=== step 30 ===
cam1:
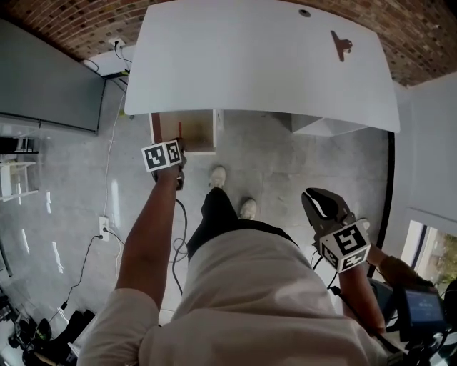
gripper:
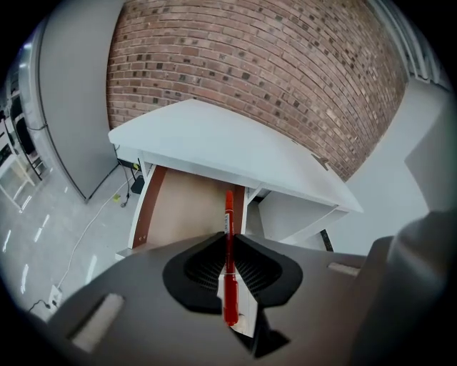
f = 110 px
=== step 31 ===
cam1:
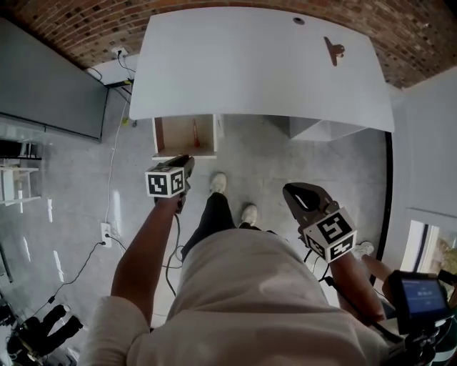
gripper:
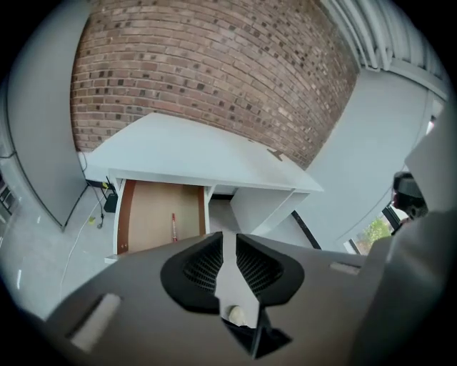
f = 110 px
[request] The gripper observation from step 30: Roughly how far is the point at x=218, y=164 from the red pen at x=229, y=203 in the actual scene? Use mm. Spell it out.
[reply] seventy-two millimetres
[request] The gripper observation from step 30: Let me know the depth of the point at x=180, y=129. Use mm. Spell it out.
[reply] two hundred fifteen millimetres
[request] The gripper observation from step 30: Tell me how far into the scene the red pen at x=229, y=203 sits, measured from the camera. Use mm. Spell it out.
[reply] one hundred twenty-nine millimetres
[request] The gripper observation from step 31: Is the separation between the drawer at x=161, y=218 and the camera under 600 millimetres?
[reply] yes
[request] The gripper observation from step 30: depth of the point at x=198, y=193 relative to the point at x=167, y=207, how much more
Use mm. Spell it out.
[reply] fifty-five millimetres
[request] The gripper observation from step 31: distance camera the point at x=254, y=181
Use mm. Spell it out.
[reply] three hundred forty-six millimetres
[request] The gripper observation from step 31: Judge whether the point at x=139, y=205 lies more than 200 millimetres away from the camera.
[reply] yes
